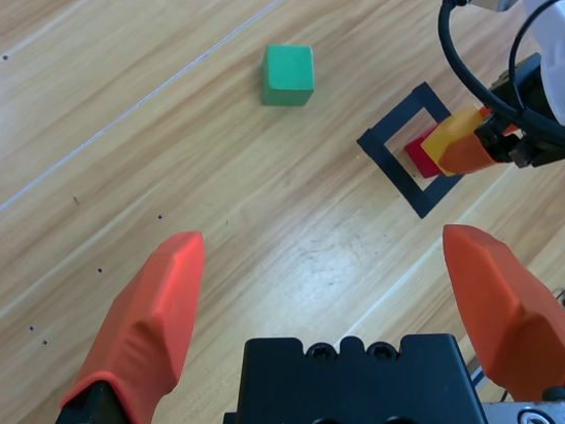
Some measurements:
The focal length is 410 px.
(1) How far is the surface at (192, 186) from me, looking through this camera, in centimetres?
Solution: approximately 37.0 centimetres
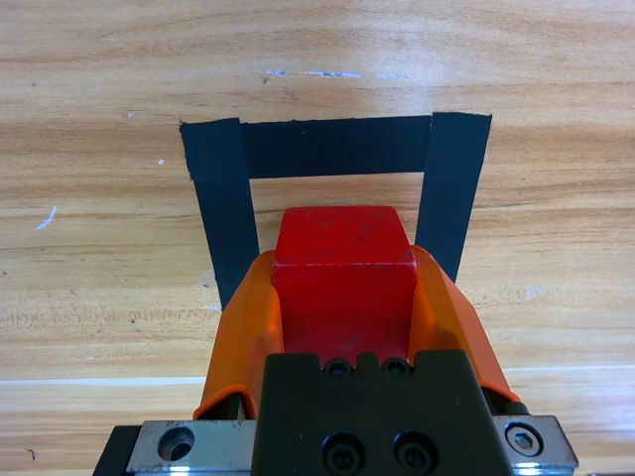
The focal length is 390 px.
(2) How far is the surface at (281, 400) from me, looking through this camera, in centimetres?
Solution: approximately 6.9 centimetres
